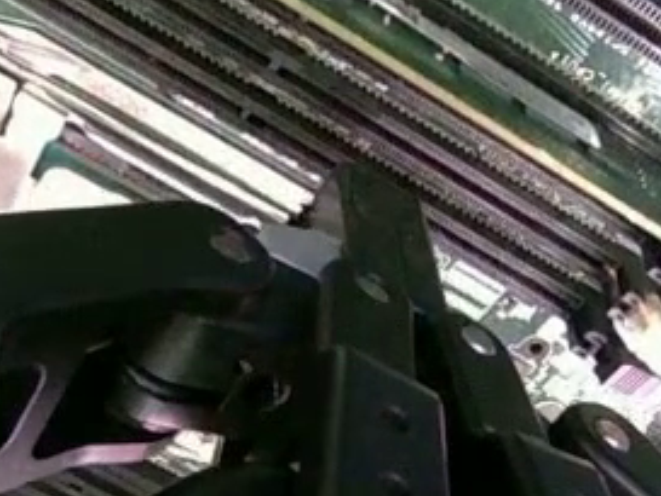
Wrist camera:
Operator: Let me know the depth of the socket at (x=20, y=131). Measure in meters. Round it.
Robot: about 0.17m
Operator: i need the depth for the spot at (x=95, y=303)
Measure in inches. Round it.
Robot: about 4in
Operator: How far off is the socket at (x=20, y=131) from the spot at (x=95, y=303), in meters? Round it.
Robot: about 0.08m
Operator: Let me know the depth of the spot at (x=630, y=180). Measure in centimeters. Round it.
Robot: about 14cm
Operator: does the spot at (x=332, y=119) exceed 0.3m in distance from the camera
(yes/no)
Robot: no
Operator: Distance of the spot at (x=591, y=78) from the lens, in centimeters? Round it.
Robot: about 16cm
